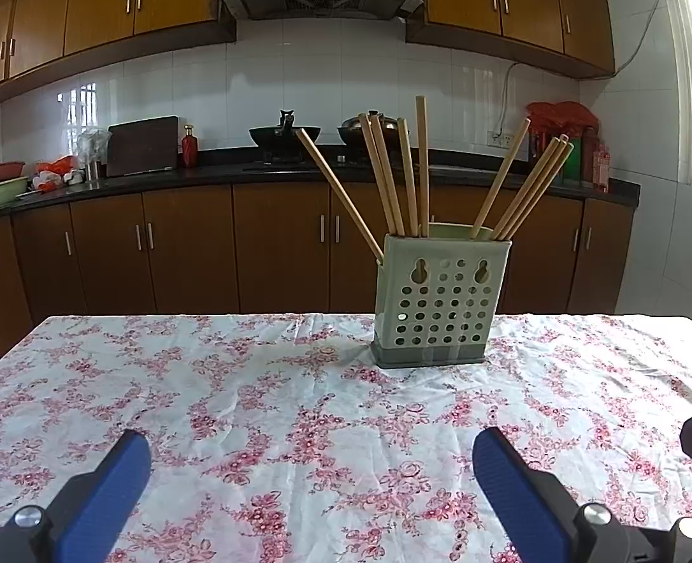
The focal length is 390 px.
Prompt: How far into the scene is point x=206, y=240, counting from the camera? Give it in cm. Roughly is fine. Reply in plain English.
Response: 152 centimeters or so.

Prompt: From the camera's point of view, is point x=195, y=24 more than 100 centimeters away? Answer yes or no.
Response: yes

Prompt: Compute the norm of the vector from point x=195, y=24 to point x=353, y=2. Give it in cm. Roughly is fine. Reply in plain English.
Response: Best guess: 74 centimeters.

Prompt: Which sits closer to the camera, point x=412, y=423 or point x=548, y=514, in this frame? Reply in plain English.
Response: Point x=548, y=514 is nearer the lens.

